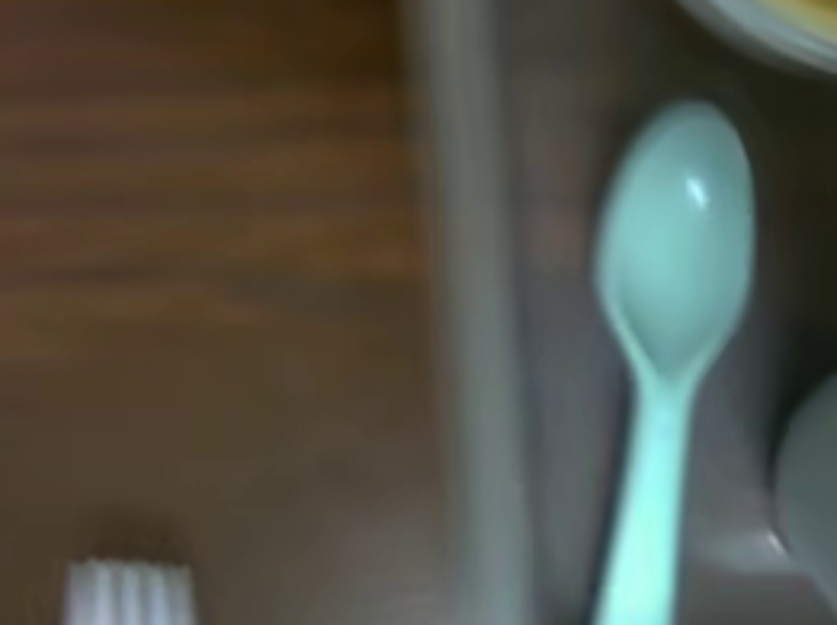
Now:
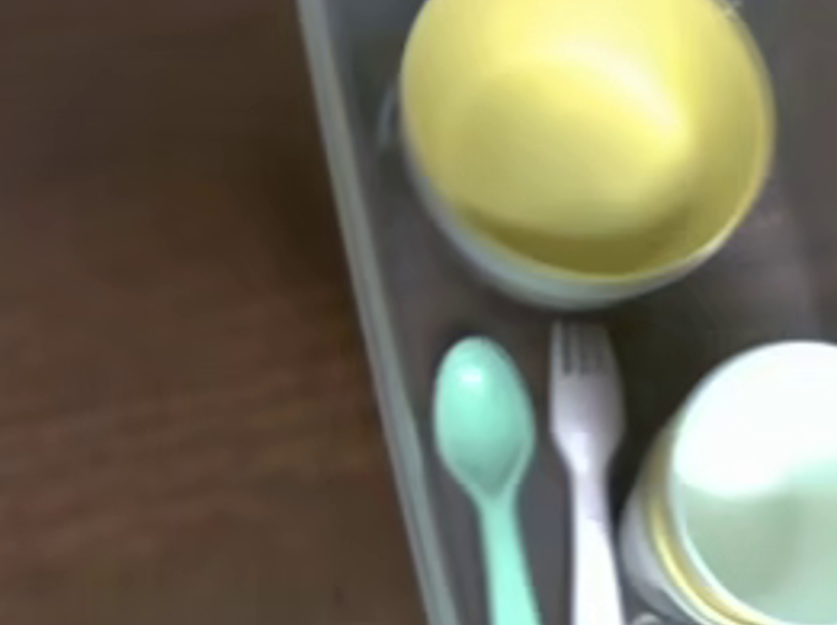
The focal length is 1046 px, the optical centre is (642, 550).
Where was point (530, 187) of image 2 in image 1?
out of view
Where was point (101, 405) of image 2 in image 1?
out of view
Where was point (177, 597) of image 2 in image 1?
[113, 437]
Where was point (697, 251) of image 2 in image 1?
out of view
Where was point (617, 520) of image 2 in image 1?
[792, 415]
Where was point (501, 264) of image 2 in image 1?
out of view
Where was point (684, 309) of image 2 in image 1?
out of view
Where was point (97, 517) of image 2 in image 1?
out of view
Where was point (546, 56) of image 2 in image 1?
out of view
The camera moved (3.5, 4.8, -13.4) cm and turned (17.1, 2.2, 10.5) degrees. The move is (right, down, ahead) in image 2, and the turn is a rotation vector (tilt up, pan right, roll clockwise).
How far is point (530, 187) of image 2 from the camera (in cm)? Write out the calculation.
In image 1: out of view, so can't triangulate
Depth by eye: about 34.4 cm
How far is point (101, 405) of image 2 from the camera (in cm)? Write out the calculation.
In image 1: out of view, so can't triangulate
Depth by eye: about 35.2 cm
